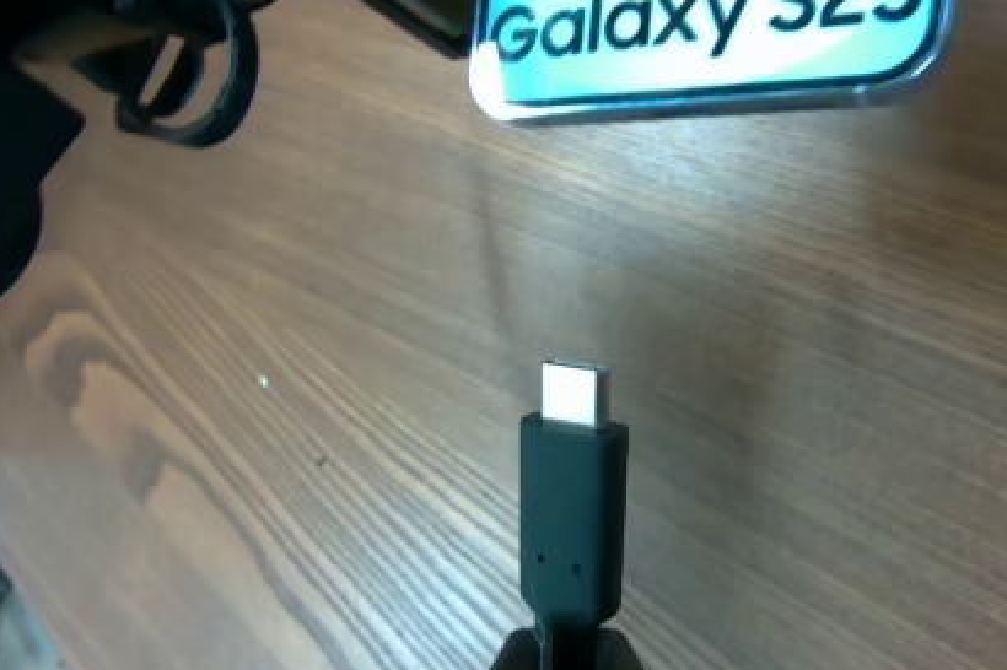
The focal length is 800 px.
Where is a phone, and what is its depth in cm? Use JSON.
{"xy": [629, 23], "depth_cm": 11.3}
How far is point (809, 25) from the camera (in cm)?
10.2
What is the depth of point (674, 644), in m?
0.284
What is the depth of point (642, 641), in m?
0.291
